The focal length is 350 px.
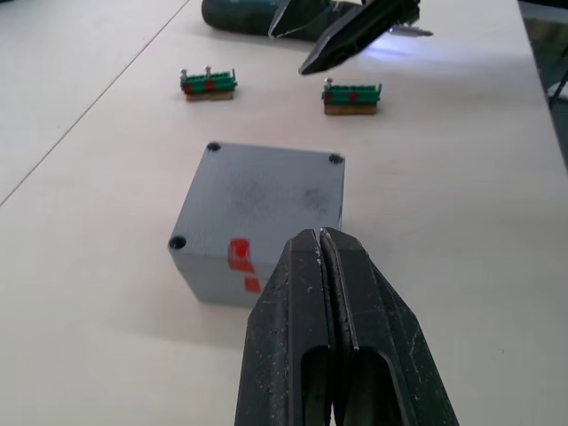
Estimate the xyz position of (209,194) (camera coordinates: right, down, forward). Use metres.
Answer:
(-0.036, -0.009, 0.172)

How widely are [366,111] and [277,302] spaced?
24.9 centimetres

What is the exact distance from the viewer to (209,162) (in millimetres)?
184

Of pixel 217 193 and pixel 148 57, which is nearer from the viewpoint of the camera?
pixel 217 193

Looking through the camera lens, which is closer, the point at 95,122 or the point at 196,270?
the point at 196,270

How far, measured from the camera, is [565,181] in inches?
9.66

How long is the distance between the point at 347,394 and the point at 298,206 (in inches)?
4.42

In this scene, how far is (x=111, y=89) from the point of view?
322 millimetres

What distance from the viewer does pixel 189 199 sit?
170 mm

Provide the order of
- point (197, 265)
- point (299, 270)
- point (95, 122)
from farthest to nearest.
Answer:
point (95, 122)
point (197, 265)
point (299, 270)

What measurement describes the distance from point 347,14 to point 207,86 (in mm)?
132

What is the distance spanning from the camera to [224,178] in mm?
178

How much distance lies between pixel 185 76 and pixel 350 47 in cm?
14.3

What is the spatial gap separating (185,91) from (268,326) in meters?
0.285

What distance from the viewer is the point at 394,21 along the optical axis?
23.2cm

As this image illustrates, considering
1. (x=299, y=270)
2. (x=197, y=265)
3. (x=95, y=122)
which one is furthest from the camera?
(x=95, y=122)

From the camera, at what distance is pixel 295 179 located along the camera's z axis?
17.8 cm

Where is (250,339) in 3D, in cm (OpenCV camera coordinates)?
(-0.6, 2.3, 6.2)

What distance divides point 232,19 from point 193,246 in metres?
0.300

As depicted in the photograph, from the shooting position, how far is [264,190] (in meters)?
0.174

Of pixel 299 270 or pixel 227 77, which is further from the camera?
pixel 227 77

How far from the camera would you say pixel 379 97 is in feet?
0.999

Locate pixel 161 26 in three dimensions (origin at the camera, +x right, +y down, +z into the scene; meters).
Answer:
(-0.140, -0.212, 0.394)
